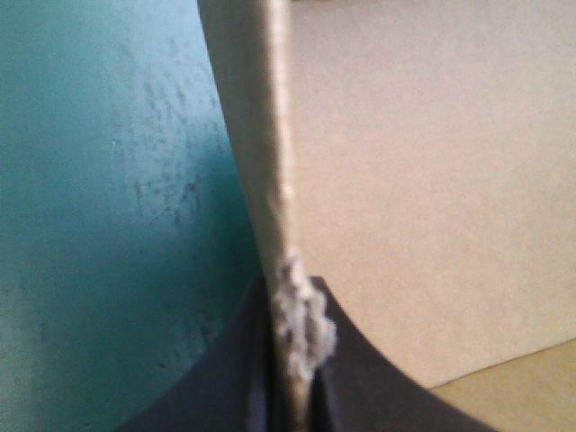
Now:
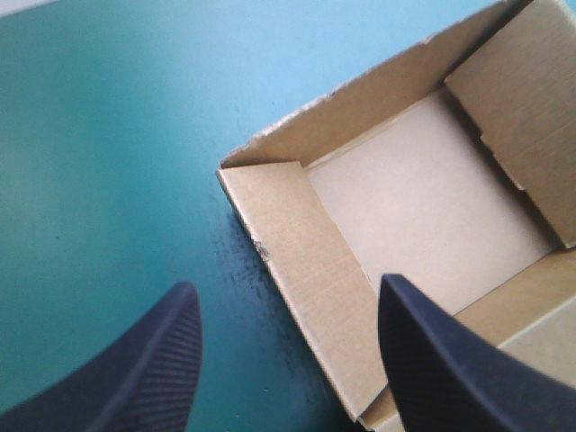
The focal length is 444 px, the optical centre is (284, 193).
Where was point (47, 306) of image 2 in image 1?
out of view
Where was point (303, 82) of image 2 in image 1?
out of view
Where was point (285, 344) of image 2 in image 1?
[205, 302]
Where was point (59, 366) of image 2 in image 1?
out of view
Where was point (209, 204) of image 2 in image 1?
[117, 60]
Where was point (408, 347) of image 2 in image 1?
on the gripper
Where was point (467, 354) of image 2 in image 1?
on the gripper
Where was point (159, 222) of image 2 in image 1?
[21, 69]
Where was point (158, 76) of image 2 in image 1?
out of view
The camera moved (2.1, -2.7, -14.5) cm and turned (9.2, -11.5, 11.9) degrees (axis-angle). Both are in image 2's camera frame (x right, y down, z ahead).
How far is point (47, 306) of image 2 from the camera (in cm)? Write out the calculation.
Match in image 1: out of view, so can't triangulate
Depth ≈ 38.9 cm
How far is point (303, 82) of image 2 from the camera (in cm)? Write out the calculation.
Match in image 1: out of view, so can't triangulate
Depth ≈ 43.6 cm
